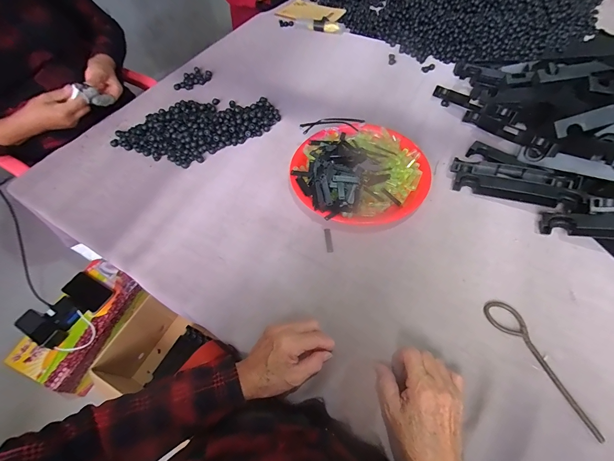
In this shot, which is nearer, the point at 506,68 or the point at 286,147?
the point at 286,147

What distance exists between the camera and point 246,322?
43.2 centimetres

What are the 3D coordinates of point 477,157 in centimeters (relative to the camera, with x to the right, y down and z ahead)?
(34.7, -14.9, 60.2)

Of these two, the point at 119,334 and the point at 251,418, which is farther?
the point at 119,334

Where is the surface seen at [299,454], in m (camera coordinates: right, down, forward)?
(-0.009, 0.270, 0.355)

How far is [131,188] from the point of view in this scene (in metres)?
0.603

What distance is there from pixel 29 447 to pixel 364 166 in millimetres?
557

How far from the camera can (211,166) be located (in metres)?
0.637

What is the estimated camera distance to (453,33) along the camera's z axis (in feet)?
2.740

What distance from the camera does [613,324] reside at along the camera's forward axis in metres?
0.415

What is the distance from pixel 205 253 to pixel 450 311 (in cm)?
39.6

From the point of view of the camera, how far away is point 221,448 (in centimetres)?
36.6

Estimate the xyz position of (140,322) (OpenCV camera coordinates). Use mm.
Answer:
(-469, 260, 828)

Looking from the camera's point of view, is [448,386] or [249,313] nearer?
[448,386]

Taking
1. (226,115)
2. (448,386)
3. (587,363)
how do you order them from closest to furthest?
(448,386) < (587,363) < (226,115)

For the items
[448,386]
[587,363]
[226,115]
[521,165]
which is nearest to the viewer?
[448,386]

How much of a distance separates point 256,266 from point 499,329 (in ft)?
1.204

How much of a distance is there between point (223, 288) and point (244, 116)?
0.422 m

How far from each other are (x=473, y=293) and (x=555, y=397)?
0.150 metres

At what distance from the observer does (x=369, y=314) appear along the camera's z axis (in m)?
0.437

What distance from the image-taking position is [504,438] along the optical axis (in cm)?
34.1

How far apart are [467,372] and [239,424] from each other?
315 mm

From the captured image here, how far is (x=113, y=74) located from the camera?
30.57 inches
